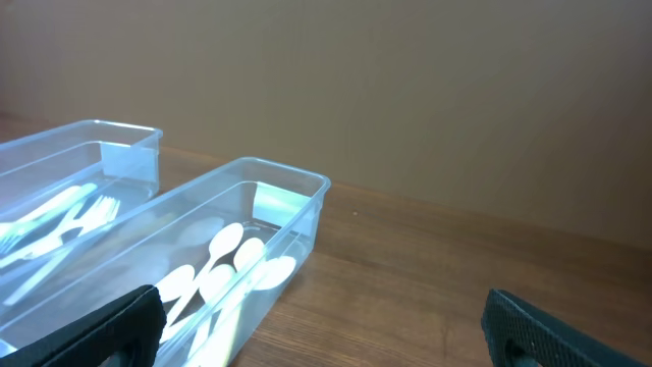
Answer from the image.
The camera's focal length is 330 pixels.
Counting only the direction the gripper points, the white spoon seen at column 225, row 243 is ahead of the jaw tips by 26.3cm.
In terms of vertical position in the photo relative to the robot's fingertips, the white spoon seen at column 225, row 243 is further up.
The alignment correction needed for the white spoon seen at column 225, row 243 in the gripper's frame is 12.1cm left and 16.3cm down.
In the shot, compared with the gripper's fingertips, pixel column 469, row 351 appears lower.
